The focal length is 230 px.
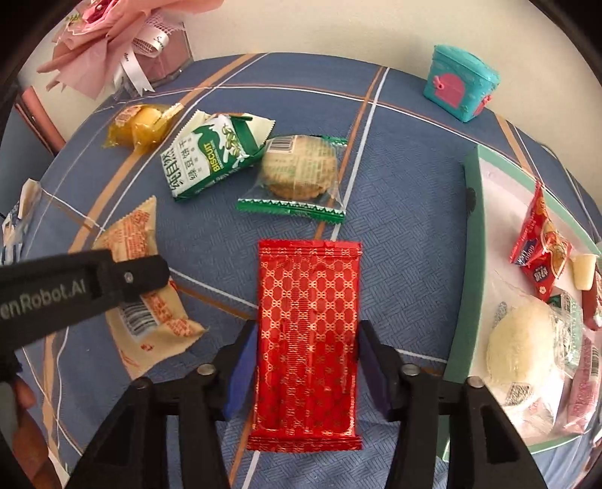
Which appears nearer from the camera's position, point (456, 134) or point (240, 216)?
point (240, 216)

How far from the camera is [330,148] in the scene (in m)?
0.15

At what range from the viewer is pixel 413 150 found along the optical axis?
16.8 centimetres

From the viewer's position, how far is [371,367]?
0.09 meters

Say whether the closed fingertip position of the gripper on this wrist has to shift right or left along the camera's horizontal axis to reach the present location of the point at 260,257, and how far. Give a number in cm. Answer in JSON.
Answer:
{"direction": "left", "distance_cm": 2.6}

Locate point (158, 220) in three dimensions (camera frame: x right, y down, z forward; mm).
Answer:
(-114, -35, 153)

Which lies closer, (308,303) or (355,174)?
(308,303)

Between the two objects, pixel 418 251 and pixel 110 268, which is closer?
pixel 110 268

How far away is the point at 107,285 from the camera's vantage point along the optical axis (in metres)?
0.08

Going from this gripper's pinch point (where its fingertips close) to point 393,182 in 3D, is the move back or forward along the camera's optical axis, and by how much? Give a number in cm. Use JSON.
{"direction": "forward", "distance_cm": 2.6}

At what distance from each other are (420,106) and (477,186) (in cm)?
14.6

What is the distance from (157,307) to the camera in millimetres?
104

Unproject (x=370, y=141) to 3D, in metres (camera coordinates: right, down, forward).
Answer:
(0.056, -0.104, 0.171)

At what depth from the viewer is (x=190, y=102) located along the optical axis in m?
0.21

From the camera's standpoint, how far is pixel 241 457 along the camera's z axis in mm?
96

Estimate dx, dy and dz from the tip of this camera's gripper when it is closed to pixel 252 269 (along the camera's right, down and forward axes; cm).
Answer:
(-3.2, -3.4, 0.8)

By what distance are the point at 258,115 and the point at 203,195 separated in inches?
4.02

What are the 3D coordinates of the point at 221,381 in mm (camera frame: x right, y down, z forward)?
(-30, 41, 71)

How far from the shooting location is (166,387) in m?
0.07

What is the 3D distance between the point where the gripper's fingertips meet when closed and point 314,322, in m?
0.02

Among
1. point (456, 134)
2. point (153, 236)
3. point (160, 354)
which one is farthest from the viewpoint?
point (456, 134)

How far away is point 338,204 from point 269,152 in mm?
59

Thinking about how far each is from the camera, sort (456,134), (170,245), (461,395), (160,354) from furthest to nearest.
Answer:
(456,134)
(170,245)
(160,354)
(461,395)

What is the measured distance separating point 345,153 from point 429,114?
13.8 centimetres

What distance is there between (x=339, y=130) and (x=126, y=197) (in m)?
0.21

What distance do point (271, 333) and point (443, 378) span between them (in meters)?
0.10

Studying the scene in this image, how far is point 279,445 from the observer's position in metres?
0.09
